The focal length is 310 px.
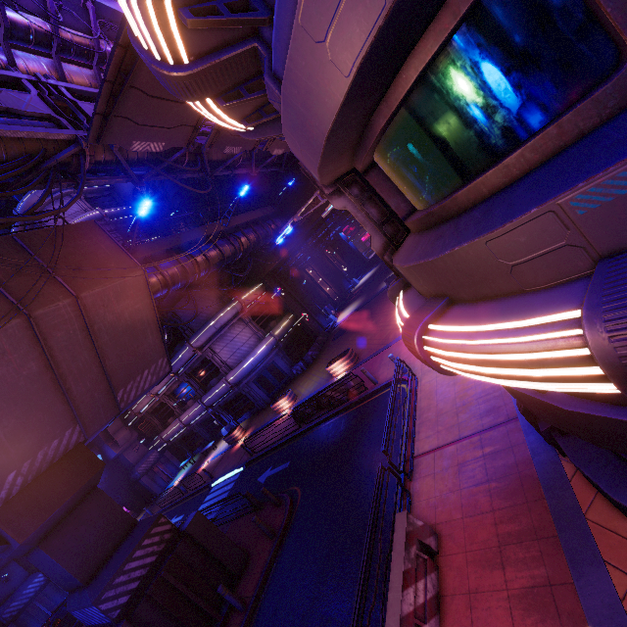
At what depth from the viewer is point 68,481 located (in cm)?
1013

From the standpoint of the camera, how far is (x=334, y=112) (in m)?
2.89

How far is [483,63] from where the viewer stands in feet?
8.21

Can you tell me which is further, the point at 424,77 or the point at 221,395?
the point at 221,395

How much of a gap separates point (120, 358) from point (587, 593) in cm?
1385

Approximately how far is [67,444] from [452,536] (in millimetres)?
11844

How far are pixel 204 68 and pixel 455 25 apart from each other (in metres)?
2.58

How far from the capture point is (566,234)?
2283mm

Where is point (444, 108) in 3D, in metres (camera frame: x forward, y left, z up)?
(2.91, -1.21, 1.90)

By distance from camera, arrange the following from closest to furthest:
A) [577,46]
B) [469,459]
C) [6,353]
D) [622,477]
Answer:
1. [577,46]
2. [622,477]
3. [469,459]
4. [6,353]

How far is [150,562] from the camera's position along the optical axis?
10352 millimetres

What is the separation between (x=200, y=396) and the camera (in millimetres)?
31781

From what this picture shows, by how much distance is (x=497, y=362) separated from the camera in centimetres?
272

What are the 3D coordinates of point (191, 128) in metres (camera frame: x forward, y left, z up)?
(10.96, 4.26, 6.46)

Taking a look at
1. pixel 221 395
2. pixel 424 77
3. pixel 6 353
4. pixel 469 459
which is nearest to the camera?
pixel 424 77

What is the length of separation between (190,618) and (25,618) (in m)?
26.6

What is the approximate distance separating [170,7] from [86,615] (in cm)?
1533

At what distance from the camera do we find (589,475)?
511cm

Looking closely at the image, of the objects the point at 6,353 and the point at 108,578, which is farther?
the point at 108,578

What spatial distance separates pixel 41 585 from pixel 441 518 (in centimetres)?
3566

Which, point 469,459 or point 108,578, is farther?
point 108,578

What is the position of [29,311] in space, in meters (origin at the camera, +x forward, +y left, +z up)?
(9.09, 8.23, 0.07)

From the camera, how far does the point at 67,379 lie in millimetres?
10242
